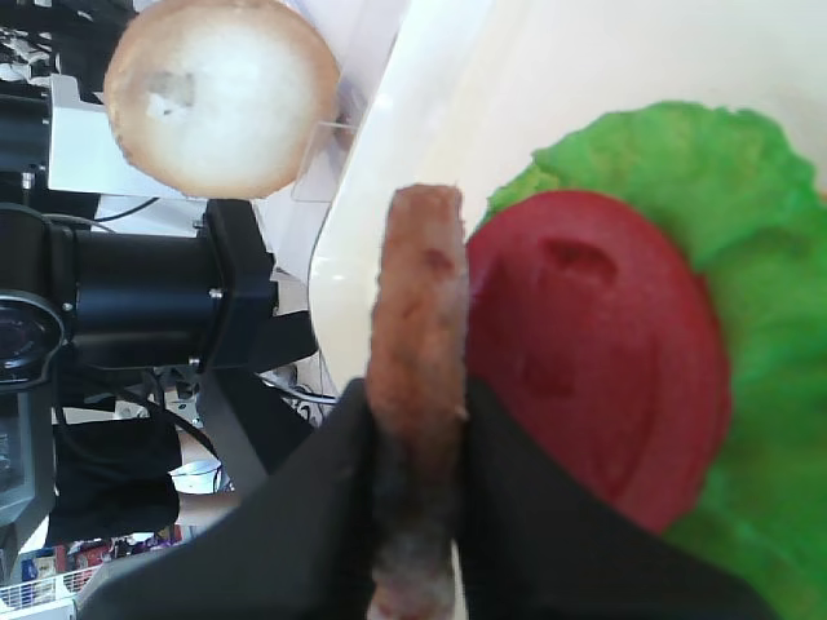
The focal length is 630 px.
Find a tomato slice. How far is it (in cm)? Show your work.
Position in the image: (596, 341)
Edge pixels: (489, 222), (713, 456)
Size in pixels = √((713 - 489)² + (456 - 222)²) = 324 px
Real size ≈ 7.3 cm
Distance = focal length × real size / size in pixels = 630 × 7.3 / 324 = 14.2 cm
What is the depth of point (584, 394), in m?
0.134
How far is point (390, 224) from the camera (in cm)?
11.3
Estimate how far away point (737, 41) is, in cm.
13.6
